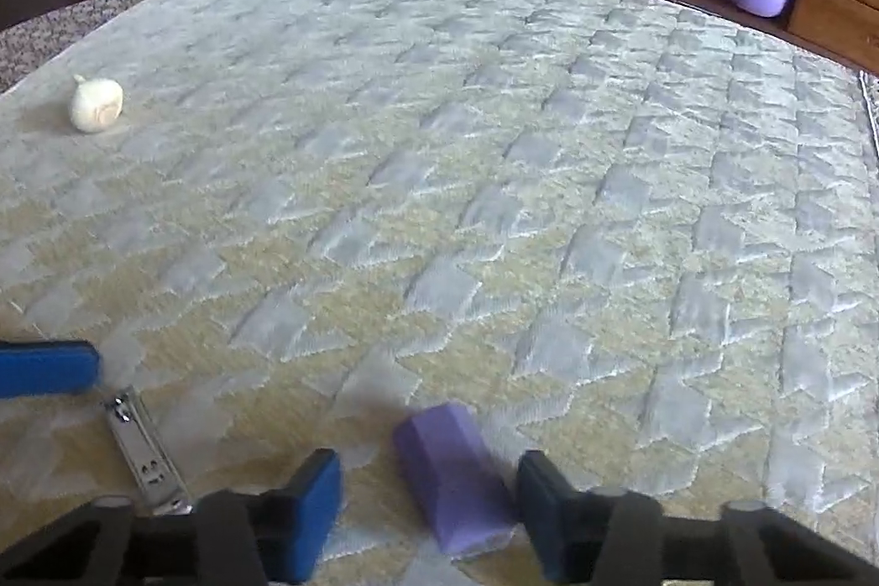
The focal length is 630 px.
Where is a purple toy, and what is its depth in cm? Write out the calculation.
Location: (466, 503)
Opposite edges: (421, 411), (483, 543)
Size in the image = √((483 − 421)² + (543 − 411)²) = 146 px
Physical size ≈ 3.7 cm
Distance from the camera = focal length × physical size ÷ size in the image = 630 × 3.7 ÷ 146 = 16.0 cm
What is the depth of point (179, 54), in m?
0.333
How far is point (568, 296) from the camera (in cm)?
21.1
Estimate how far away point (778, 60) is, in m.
0.344
